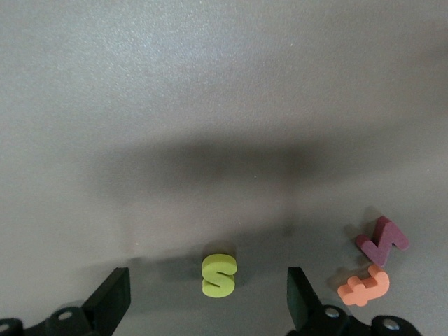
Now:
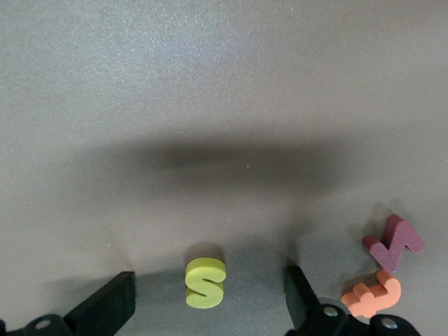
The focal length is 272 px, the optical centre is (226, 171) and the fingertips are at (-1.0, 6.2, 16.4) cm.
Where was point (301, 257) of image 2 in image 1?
[301, 253]
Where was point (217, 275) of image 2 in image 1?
[229, 268]
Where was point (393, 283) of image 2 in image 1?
[382, 276]
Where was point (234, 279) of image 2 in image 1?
[244, 272]
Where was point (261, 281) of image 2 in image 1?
[267, 275]
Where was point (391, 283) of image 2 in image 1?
[381, 276]
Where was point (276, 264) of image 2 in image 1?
[280, 260]
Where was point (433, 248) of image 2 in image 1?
[417, 246]
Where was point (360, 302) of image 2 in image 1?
[354, 292]
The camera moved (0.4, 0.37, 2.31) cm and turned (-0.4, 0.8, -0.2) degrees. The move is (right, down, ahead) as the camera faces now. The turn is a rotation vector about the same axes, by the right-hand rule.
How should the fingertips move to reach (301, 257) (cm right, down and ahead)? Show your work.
Same point in image 1: (301, 253)
Lens distortion: small
Without the rotation = (301, 253) rotated by (0.4, -0.8, 0.2) degrees = (296, 251)
Parallax in y = 251 - 257 = -6 px, too small to triangulate
Depth by eye ≈ 14.5 cm
Right of the camera = (x - centre x) * depth / focal length = (301 - 226) * 14.5 / 272 = 4.0 cm
Down from the camera = (y - centre y) * depth / focal length = (257 - 171) * 14.5 / 272 = 4.6 cm
Offset = (right, down, depth) - fingertips = (4.0, 4.6, 14.5) - (-1.0, 6.2, 16.4) = (5.0, -1.6, -1.9) cm
Between the fingers? no
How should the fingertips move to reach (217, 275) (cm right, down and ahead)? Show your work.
Same point in image 1: (229, 268)
Lens distortion: small
Without the rotation = (229, 268) rotated by (0.4, -0.8, 0.2) degrees = (225, 266)
Parallax in y = 266 - 275 = -9 px, too small to triangulate
Depth by eye ≈ 13.7 cm
Right of the camera = (x - centre x) * depth / focal length = (217 - 226) * 13.7 / 272 = -0.5 cm
Down from the camera = (y - centre y) * depth / focal length = (275 - 171) * 13.7 / 272 = 5.2 cm
Offset = (right, down, depth) - fingertips = (-0.5, 5.2, 13.7) - (-1.0, 6.2, 16.4) = (0.5, -1.0, -2.7) cm
Between the fingers? maybe
